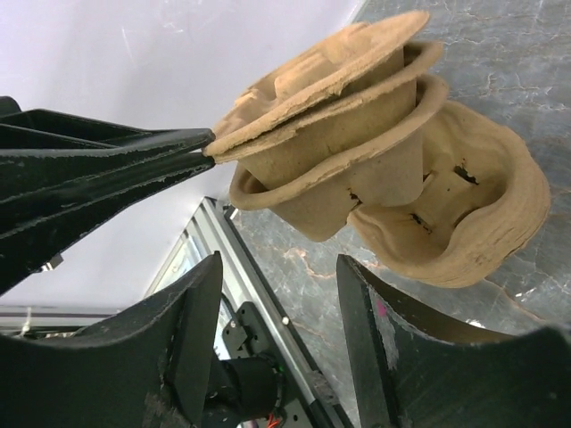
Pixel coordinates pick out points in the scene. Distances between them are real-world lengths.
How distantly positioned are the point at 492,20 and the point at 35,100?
48.1cm

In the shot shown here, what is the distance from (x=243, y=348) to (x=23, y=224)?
35.7cm

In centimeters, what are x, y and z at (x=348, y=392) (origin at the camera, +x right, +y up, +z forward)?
(6.2, -17.1, 33.3)

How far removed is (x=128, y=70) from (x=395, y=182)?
393mm

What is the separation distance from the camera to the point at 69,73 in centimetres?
39.4

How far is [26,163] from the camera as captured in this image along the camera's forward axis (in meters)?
0.104

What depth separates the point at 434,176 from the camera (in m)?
0.259

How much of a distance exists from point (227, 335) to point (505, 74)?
416 millimetres

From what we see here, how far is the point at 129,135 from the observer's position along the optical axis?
0.490 ft

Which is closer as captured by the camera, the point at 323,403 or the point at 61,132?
the point at 61,132

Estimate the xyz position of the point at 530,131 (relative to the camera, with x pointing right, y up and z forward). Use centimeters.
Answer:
(19.3, 6.5, 27.0)

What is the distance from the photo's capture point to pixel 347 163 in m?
0.131

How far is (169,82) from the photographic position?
17.74 inches

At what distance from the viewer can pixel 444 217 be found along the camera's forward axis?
248 mm

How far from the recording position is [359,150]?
13.0cm

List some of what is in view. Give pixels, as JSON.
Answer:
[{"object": "bottom carrier", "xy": [464, 215]}]

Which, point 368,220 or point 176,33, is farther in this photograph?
point 176,33
